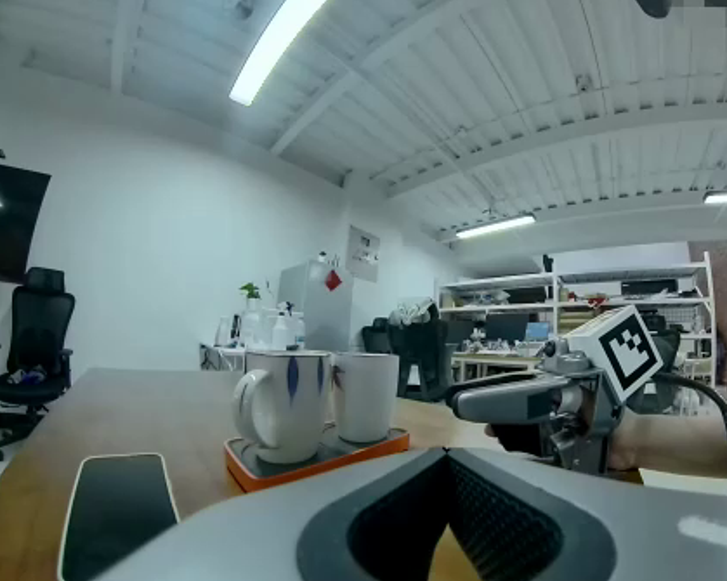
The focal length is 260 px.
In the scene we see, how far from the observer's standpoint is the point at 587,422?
14.9cm

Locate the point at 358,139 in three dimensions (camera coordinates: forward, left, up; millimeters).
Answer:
(2884, 123, 1713)

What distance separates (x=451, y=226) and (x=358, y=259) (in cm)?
210.1

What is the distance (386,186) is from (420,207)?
0.663m

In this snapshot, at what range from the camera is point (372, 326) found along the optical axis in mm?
3345

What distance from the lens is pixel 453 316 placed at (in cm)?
384.7

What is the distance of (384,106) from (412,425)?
280.8 cm

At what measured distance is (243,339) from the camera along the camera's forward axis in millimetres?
1665

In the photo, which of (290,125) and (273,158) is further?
(273,158)

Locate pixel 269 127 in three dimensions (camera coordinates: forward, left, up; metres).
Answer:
(2.783, 1.101, 1.793)

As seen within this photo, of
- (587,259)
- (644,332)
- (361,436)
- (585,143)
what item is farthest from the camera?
(587,259)

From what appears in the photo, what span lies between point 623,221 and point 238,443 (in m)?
4.948

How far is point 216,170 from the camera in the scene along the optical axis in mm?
2551

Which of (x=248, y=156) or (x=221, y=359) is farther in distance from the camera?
(x=248, y=156)

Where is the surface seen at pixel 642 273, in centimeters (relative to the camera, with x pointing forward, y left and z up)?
(267.6, -433.7, 44.8)

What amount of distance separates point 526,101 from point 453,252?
3.318 metres

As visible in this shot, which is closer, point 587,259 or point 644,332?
point 644,332

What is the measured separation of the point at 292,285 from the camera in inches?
100.14

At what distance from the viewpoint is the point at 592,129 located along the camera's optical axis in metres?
1.679

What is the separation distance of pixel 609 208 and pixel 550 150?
1.689m

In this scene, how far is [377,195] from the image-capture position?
381.5 centimetres

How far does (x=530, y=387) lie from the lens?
6.80 inches

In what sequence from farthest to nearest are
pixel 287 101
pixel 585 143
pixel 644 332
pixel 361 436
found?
pixel 287 101 → pixel 585 143 → pixel 361 436 → pixel 644 332
